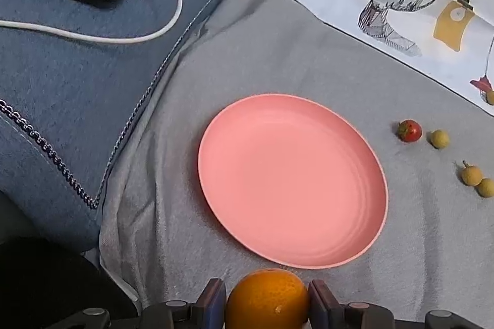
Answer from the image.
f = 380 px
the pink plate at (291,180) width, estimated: 20.0 cm
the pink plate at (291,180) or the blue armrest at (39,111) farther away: the pink plate
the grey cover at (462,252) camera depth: 41.0 cm
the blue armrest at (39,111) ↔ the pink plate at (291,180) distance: 25.2 cm
